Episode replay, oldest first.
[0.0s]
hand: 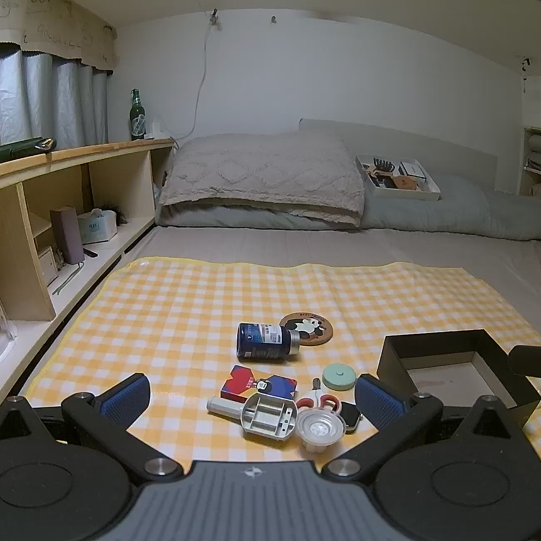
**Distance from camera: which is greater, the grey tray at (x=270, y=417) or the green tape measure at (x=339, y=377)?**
The green tape measure.

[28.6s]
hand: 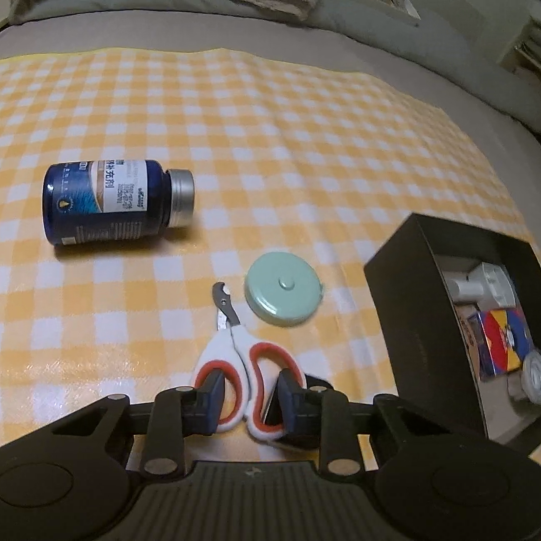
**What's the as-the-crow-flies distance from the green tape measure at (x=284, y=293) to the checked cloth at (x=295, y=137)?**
Around 7.9 inches.

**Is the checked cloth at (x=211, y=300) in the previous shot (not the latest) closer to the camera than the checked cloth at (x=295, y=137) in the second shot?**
Nope.

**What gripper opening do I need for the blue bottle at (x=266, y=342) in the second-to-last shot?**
Around 2.2 inches.

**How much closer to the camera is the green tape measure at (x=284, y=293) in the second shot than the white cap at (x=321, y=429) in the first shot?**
4.9 inches.

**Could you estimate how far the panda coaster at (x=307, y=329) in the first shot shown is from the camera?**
Around 21.5 inches.

